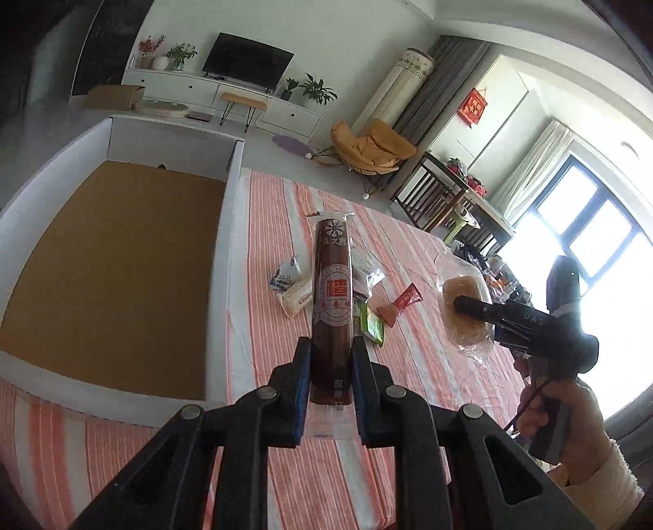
- Considering only the red sachet at x=411, y=295 and the long dark-brown snack roll, is the long dark-brown snack roll in the foreground or the background?
- The foreground.
- If a sensor reports each object's distance from the lens in meters, which reading would be lower, the green packet at x=370, y=323 or the long dark-brown snack roll?
- The long dark-brown snack roll.
